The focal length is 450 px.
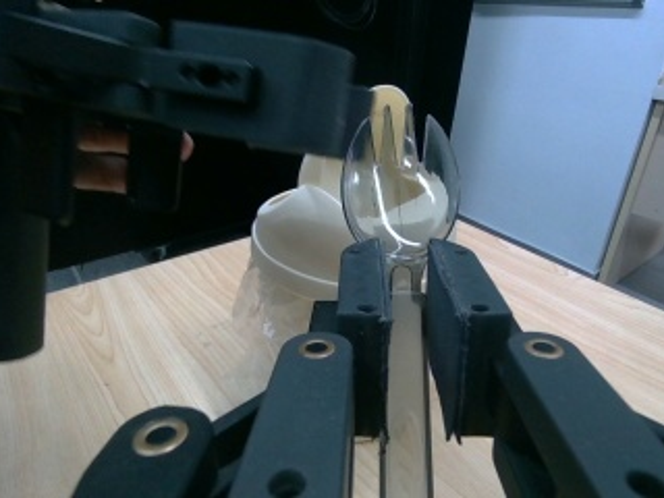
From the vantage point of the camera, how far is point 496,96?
1.605m

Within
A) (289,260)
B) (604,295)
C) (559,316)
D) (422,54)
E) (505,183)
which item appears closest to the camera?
(289,260)

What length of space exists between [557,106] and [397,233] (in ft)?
5.126

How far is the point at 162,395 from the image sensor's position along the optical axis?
36.0 cm

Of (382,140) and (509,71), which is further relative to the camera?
(509,71)

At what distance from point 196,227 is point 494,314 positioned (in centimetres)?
122.0

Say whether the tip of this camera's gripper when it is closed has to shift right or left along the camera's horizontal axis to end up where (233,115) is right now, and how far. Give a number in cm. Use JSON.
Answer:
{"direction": "left", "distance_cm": 4.2}

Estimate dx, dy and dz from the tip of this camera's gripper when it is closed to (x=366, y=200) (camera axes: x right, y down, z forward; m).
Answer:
(-0.007, -0.023, 0.021)

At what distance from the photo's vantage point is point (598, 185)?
1.379m

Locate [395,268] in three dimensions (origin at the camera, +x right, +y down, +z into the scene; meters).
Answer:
(0.017, 0.005, 0.116)

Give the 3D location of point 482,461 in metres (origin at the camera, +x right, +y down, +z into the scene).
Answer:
(0.104, 0.146, 0.301)

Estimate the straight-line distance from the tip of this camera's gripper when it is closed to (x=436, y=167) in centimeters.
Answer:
4.7

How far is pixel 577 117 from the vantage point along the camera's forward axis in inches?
54.41

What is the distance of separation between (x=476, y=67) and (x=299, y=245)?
1650 millimetres

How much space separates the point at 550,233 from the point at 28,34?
1694mm

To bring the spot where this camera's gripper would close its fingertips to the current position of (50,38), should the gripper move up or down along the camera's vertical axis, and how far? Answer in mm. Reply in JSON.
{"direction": "up", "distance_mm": 56}

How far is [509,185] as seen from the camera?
165.6cm

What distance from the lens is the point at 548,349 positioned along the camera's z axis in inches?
2.72

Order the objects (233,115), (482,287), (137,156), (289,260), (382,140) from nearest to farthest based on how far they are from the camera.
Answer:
1. (482,287)
2. (233,115)
3. (382,140)
4. (137,156)
5. (289,260)

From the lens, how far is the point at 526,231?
1648mm

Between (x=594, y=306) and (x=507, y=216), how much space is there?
1.318 metres

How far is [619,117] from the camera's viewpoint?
128.0cm

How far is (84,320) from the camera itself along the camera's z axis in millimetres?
445

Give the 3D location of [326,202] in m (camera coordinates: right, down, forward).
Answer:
(-0.002, -0.025, 0.246)

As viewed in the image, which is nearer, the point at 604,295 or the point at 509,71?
the point at 604,295

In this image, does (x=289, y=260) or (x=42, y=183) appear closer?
(x=42, y=183)

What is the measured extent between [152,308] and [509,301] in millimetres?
368
